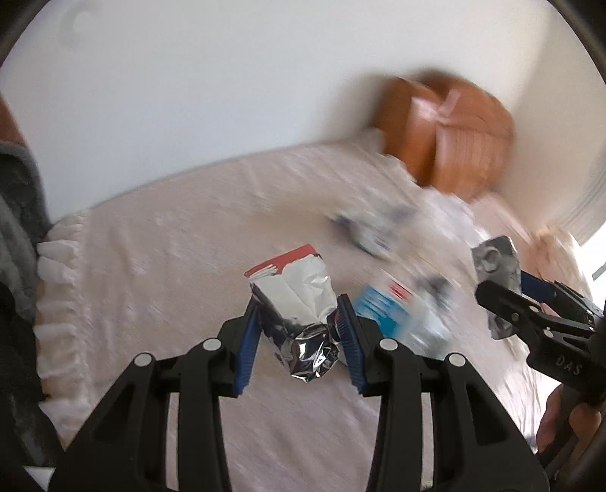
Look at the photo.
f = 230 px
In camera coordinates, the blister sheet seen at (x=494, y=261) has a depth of 11.5 cm.
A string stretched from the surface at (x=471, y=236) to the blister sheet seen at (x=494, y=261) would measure 22.1 cm.
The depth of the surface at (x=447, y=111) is 42.4 cm.
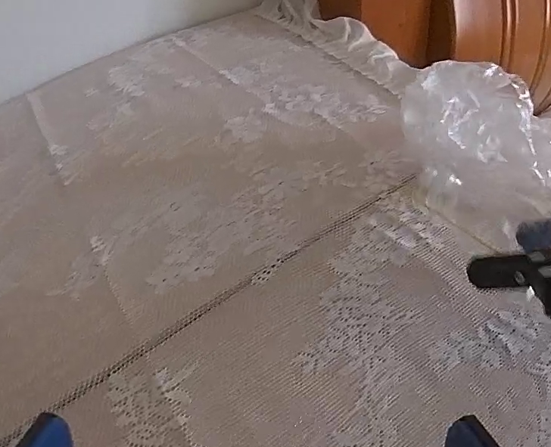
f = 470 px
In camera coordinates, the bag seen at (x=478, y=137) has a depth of 28.1 cm.
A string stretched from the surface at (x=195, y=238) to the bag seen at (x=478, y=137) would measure 19.2 cm.
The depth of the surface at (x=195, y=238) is 27.7 cm.
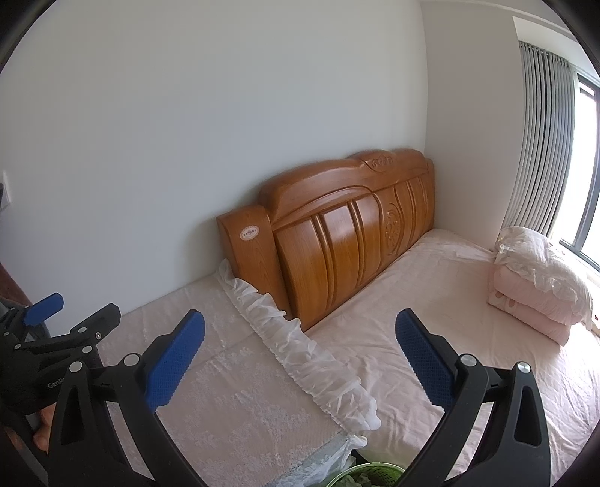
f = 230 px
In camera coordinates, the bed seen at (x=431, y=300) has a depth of 95.3 cm.
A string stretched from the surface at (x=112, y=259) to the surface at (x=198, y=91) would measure 51.3 cm.
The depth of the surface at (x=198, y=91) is 46.9 cm.
